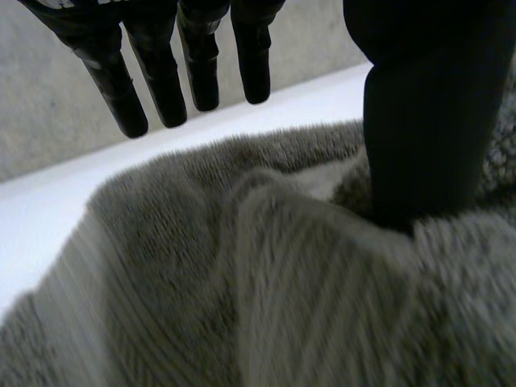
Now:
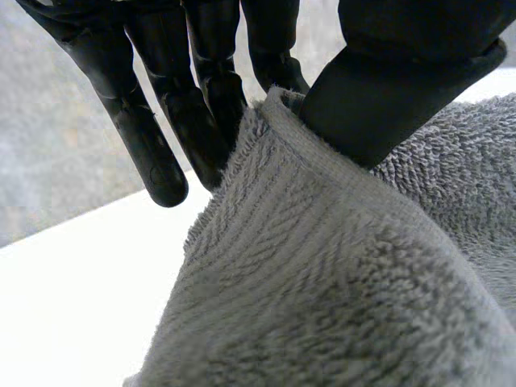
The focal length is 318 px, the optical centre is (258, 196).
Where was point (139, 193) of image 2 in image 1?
[59, 166]
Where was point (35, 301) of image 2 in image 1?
out of view
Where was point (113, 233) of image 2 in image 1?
[11, 208]
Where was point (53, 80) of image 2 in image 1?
out of view
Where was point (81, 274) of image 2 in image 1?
out of view
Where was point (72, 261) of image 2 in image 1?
out of view
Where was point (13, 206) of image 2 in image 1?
out of view
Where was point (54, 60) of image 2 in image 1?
out of view
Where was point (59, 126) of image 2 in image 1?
out of view
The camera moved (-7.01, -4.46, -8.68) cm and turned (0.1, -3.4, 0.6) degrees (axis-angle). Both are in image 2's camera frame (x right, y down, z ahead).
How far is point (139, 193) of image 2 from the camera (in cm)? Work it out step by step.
Same point in image 1: (59, 166)
Lens distortion: small
With the camera's turn undone = (59, 166) rotated by (-0.1, 3.4, -0.6) degrees = (84, 169)
Disparity in x = 84 - 139 = -55 px
Pixels from centre = 84 - 258 = -174 px
Depth = (focal length × move right - pixels from centre × move ahead) / disparity = (318 × (-7.01) - (-174) × (-8.68)) / (-55) = (-2229.18 - 1510.32) / (-55) = -3739.5 / (-55) = 68.0 cm
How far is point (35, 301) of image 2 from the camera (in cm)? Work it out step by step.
Same point in image 1: out of view, so can't triangulate
Depth ≈ 42.9 cm
